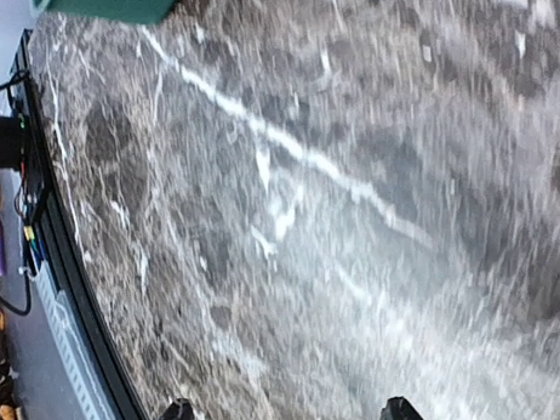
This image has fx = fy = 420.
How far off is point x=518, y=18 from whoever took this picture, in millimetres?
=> approximately 119 millimetres
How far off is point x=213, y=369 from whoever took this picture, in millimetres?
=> approximately 220 millimetres
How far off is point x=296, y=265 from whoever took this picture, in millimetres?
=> approximately 182 millimetres
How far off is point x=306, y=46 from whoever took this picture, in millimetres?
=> approximately 179 millimetres
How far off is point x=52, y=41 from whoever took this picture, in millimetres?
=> approximately 410 millimetres
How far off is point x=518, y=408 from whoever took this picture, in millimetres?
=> approximately 118 millimetres
